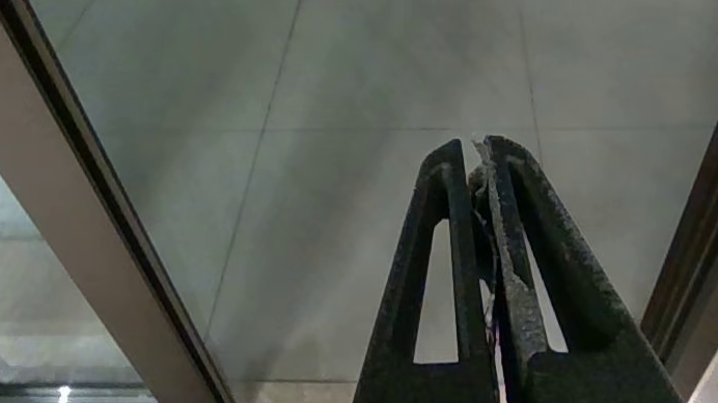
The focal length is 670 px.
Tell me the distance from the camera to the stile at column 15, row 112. Roughly 1.9 ft.
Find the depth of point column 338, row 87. Roughly 5.2 ft.
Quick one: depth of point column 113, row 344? Roughly 3.1 ft.
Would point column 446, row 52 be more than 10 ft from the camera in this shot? No.
